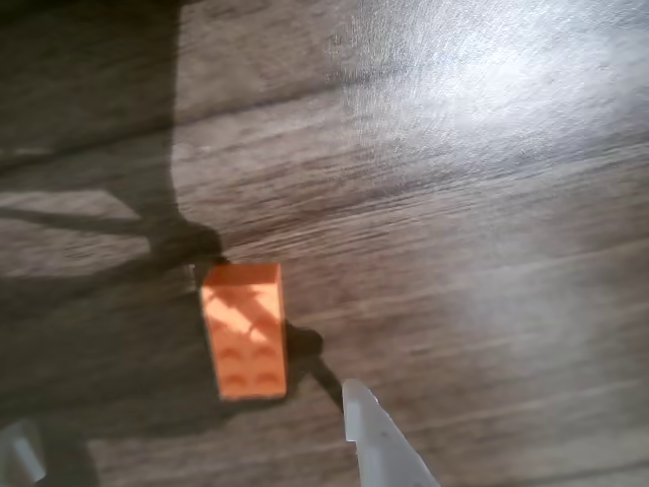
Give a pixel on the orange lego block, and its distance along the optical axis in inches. (243, 330), 3.0 inches
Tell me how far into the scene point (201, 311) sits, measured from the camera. About 3.4 inches.
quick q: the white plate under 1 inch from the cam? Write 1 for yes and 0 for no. Not visible.
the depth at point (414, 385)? About 3.9 inches.
